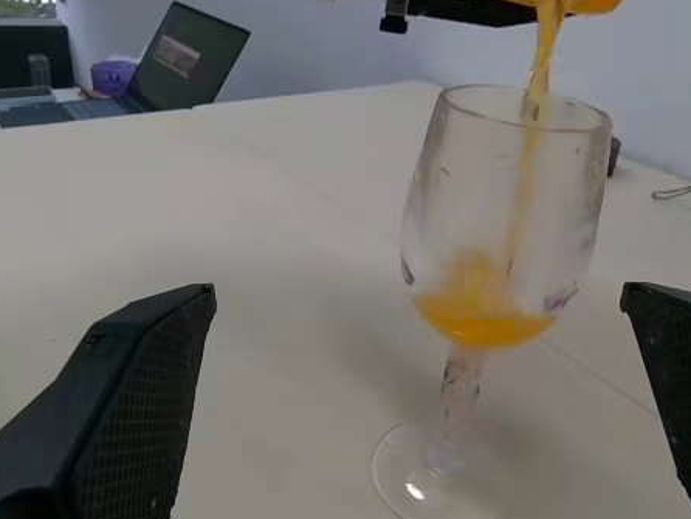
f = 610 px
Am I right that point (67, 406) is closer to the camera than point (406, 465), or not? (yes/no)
Yes.

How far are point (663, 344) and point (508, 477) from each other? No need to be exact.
9 inches.

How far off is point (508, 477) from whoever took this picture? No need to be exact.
11 inches.

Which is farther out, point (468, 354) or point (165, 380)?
Point (468, 354).

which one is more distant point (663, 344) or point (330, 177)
Point (330, 177).

